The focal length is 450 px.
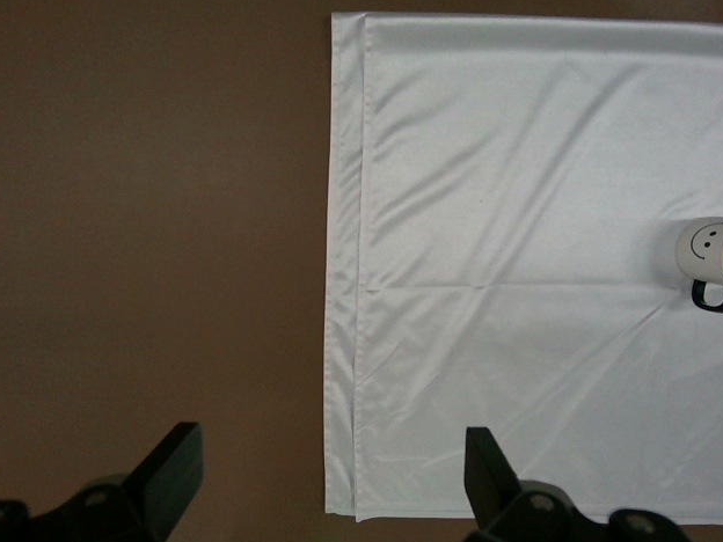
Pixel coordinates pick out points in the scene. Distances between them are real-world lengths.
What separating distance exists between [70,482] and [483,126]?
2.495 ft

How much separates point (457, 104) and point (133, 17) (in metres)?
0.418

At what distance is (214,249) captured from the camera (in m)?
0.598

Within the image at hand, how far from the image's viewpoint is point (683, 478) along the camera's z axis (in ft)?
2.158

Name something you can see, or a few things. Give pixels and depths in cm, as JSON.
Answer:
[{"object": "mug", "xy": [699, 246], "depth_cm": 56.5}]

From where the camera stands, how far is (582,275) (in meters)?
0.613

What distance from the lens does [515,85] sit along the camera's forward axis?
1.894 ft

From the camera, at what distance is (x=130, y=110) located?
57.2 centimetres

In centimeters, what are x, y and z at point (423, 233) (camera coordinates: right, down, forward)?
(8.3, -5.0, 60.1)

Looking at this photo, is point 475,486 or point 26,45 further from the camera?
point 26,45

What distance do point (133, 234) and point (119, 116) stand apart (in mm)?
151

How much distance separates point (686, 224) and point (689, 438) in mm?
316

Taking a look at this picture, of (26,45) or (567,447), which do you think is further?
(567,447)

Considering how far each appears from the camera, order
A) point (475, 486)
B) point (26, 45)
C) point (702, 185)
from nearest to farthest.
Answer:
point (475, 486) < point (26, 45) < point (702, 185)

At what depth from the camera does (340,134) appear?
22.89 inches

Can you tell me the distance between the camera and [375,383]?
62.8cm

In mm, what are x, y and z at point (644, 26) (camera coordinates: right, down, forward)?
(358, -310, 567)

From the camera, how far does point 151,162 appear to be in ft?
1.906
